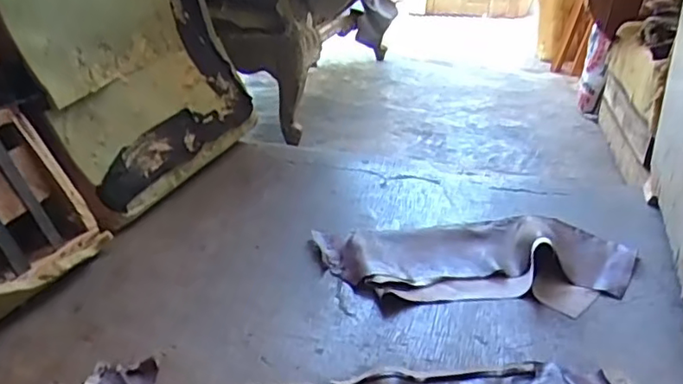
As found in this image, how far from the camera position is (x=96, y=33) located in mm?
1128

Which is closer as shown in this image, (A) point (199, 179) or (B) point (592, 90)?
(A) point (199, 179)

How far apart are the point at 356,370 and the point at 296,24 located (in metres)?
1.075

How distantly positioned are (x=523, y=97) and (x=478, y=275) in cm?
160.7

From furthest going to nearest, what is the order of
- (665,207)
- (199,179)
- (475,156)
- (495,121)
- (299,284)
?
1. (495,121)
2. (475,156)
3. (199,179)
4. (665,207)
5. (299,284)

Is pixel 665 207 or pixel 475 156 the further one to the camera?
pixel 475 156

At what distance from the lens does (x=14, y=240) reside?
3.057 ft

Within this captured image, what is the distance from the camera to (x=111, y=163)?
111.0 centimetres

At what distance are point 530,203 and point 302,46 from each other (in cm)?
79.5

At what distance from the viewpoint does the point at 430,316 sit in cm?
89.4

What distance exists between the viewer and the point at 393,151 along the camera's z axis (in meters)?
1.823

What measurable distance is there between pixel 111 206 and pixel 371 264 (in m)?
0.491

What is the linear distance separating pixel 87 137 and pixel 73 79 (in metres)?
0.107

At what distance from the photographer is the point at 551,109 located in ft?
7.331

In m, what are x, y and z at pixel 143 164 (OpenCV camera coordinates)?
(-0.386, -0.053, 1.159)

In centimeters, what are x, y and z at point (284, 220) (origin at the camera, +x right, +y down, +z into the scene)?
(-10.7, 5.5, 112.2)

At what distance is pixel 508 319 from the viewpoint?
893 mm

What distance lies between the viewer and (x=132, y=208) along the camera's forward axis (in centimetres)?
112.6

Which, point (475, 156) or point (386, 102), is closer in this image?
point (475, 156)

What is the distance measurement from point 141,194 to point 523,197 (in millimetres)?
762

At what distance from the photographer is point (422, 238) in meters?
1.063

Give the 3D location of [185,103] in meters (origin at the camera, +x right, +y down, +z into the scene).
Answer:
(-0.342, -0.194, 1.306)

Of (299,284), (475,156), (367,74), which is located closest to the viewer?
(299,284)
